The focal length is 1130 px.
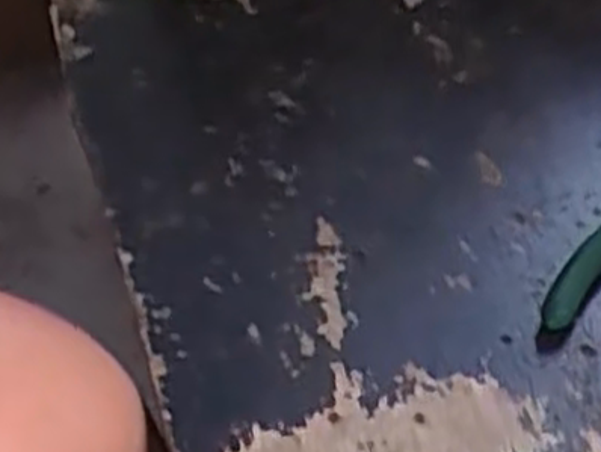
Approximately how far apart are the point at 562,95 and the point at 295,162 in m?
0.121

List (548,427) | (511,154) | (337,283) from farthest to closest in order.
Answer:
1. (511,154)
2. (337,283)
3. (548,427)

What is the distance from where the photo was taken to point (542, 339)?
0.393 meters

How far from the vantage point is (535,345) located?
393 millimetres

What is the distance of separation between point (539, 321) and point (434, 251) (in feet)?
0.160

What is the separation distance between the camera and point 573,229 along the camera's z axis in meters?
0.435

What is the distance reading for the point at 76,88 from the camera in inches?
21.55

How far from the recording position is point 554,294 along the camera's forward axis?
393 millimetres

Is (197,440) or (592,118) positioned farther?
(592,118)

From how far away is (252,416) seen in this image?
37.4 centimetres

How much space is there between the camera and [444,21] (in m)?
0.557

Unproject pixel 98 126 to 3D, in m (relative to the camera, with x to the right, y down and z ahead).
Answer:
(-0.089, -0.044, 0.525)

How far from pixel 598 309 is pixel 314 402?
0.357 ft

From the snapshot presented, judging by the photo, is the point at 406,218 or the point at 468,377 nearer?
the point at 468,377

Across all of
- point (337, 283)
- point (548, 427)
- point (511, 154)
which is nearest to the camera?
point (548, 427)

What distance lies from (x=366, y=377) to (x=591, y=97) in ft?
0.592

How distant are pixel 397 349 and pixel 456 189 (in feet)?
0.288

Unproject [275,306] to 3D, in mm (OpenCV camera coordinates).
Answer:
(-9, 29, 413)

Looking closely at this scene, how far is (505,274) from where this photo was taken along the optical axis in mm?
420

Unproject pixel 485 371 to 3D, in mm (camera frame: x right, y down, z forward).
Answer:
(63, 49, 382)

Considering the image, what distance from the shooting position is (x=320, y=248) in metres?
0.432

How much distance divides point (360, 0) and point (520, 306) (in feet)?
0.731

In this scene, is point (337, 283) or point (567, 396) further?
point (337, 283)
